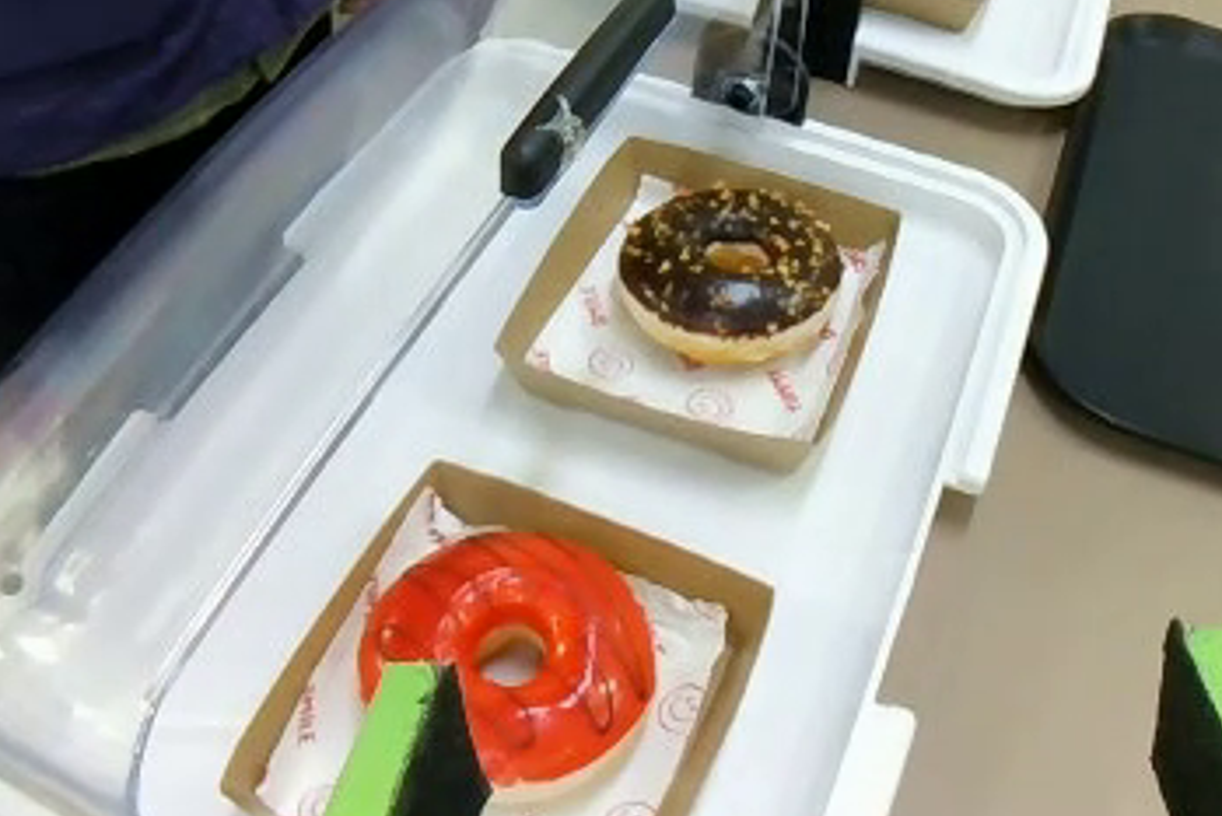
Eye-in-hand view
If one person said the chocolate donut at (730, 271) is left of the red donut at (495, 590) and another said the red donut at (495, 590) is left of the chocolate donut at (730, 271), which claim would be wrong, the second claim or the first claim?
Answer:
the first claim
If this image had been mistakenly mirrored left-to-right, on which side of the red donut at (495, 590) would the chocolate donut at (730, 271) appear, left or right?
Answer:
left
